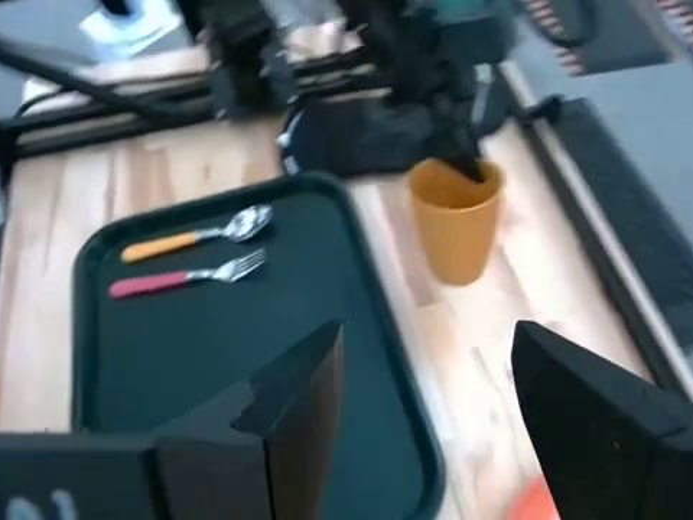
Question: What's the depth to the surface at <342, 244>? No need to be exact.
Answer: approx. 24in

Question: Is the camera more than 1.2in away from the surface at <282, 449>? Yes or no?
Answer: yes

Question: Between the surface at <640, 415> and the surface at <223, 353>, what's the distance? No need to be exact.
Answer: approx. 21in

